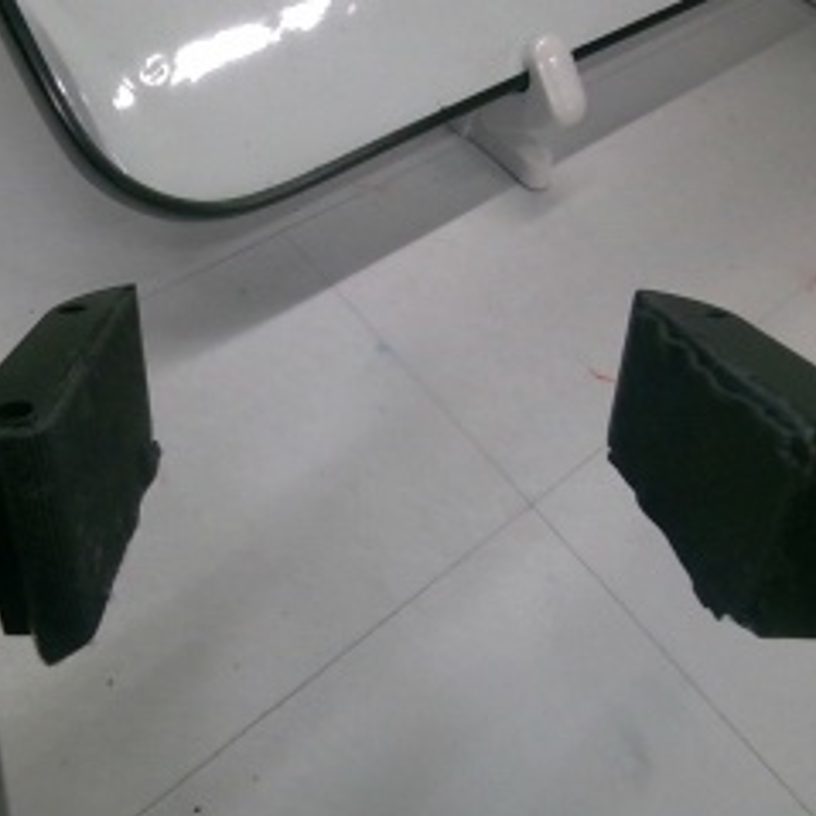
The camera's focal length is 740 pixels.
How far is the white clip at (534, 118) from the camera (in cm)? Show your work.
Physical size ~ 3.2 cm
Endpoints: (497, 163), (575, 72)
Apparent size = sqrt((575 - 497)**2 + (163 - 72)**2) = 120 px
Depth = focal length * physical size / apparent size = 740 * 3.2 / 120 = 19.7 cm
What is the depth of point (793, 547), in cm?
7.7
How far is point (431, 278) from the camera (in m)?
0.190
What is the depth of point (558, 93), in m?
0.185
